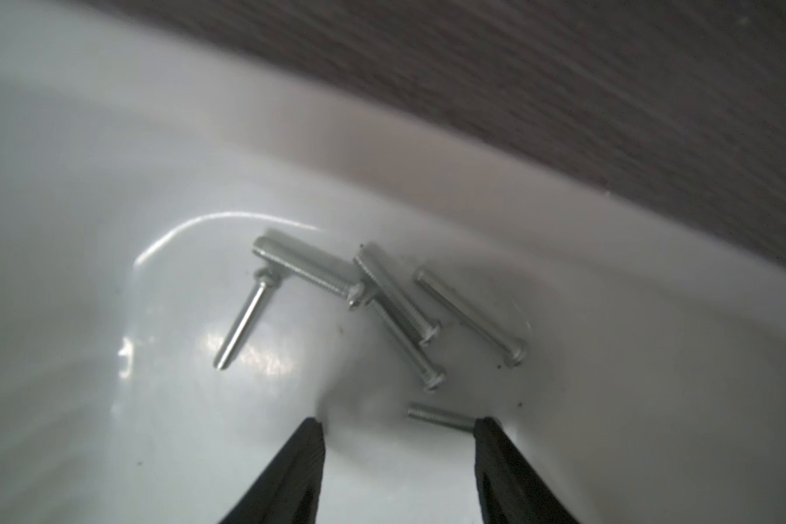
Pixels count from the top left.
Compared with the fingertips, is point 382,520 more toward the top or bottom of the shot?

Bottom.

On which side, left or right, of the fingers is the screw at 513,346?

Right.

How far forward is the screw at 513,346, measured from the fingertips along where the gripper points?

1.3 cm.

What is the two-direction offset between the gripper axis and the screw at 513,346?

3.5 cm right / 2.2 cm up.

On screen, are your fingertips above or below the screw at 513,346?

Below.

